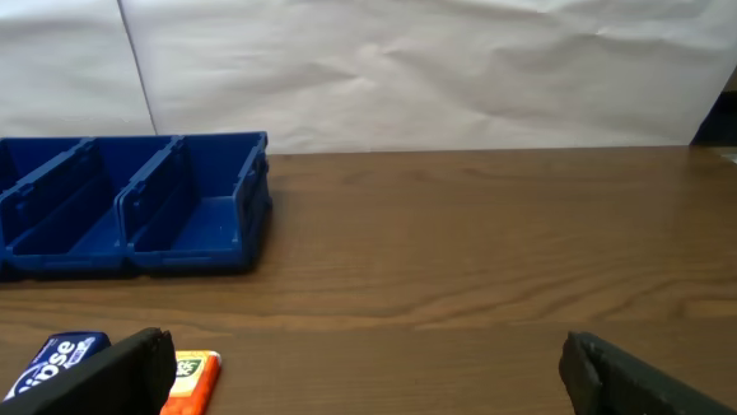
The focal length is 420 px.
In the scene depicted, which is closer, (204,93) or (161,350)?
(161,350)

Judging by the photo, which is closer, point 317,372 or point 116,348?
point 116,348

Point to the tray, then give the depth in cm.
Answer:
[121,201], 33.9 cm

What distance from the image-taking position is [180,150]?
1.431 feet

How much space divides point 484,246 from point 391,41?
0.950 feet

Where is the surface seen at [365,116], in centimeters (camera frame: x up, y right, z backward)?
(12.7, -0.3, -58.2)

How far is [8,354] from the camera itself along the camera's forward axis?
11.95 inches

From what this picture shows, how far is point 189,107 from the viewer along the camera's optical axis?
55.6 cm

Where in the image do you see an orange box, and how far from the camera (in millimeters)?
(194,373), 271 millimeters

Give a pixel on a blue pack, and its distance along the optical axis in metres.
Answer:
(56,355), 0.263 metres

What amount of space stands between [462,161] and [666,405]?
21.53 inches

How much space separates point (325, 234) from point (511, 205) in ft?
0.720

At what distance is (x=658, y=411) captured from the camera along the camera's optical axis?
69mm

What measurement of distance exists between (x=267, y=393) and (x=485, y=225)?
0.279m

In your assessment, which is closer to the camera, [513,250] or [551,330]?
[551,330]

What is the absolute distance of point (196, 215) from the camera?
0.463m

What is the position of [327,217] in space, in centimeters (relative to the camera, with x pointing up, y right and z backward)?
(-1.1, -4.5, -46.8)

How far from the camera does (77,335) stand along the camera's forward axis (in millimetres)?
279

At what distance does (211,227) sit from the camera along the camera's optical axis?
1.461ft

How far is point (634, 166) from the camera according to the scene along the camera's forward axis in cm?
57.5
